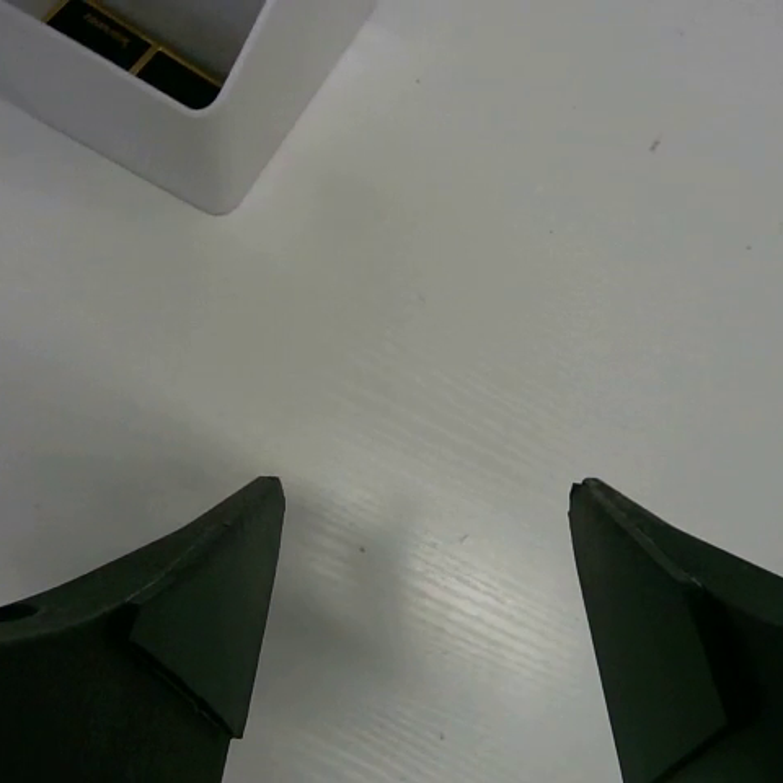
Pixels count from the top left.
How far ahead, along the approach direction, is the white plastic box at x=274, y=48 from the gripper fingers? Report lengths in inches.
5.7
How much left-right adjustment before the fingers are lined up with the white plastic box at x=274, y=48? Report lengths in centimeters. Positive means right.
-5.0
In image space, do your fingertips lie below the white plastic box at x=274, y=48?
yes
